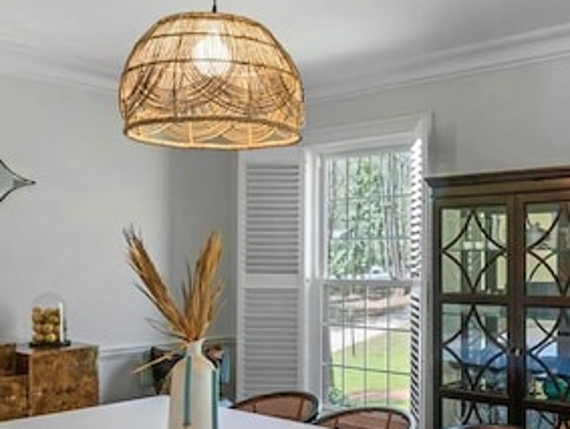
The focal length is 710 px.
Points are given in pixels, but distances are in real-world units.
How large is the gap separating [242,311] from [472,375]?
6.51ft

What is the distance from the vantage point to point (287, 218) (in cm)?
514

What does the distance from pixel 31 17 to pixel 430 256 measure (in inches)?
99.2

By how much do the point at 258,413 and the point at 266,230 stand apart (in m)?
2.04

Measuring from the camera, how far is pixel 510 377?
3522mm

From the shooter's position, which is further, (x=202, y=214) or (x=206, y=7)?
(x=202, y=214)

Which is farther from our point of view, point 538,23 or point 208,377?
point 538,23

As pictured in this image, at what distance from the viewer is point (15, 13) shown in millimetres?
3945

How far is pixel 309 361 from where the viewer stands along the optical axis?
199 inches

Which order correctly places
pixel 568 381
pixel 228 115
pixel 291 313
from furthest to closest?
pixel 291 313 → pixel 568 381 → pixel 228 115

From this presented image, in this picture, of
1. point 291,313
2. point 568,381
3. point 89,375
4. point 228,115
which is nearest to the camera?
point 228,115

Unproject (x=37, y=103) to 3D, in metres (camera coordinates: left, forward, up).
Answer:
(1.50, 4.71, 0.67)

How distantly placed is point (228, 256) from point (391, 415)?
262 cm

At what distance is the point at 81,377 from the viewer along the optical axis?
13.9 ft

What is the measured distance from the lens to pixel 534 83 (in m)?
3.95

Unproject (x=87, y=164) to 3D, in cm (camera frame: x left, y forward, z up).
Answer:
(126, 491, 31)

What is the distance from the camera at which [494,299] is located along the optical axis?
11.9 ft

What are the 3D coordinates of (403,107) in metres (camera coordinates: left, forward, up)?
(-0.78, 4.61, 0.69)

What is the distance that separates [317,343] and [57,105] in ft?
7.58

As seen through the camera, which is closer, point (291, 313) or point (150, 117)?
point (150, 117)

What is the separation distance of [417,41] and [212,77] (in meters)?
2.12

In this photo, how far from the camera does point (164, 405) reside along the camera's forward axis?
126 inches

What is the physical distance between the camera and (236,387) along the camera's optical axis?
5.34 metres
